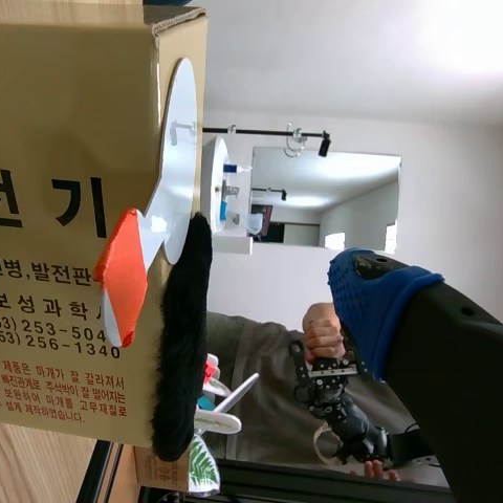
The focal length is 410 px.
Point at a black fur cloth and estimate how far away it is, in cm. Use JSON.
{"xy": [183, 303], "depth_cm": 15.3}
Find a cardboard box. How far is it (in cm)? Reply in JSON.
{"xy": [11, 114], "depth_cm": 11.2}
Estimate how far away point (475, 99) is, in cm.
200.0
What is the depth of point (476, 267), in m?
2.30
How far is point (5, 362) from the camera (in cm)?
17.0
